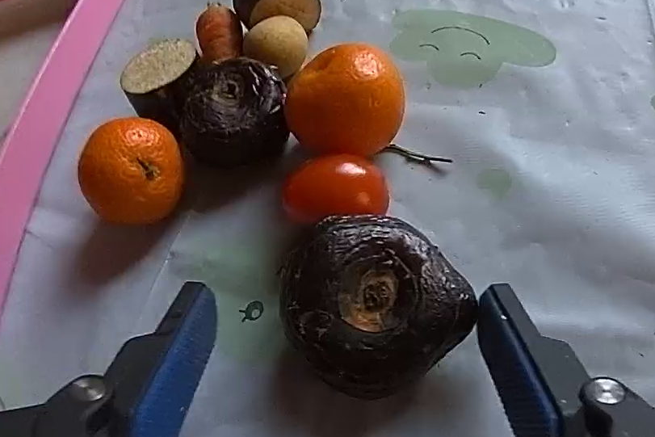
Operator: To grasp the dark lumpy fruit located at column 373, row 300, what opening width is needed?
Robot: In reality, the dark lumpy fruit located at column 373, row 300 is 4.2 cm wide.
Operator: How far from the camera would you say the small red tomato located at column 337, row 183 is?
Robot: The small red tomato located at column 337, row 183 lies at roughly 14.2 cm from the camera.
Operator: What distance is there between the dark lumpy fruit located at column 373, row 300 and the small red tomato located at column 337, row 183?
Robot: The small red tomato located at column 337, row 183 lies at a distance from the dark lumpy fruit located at column 373, row 300 of about 3.7 cm.
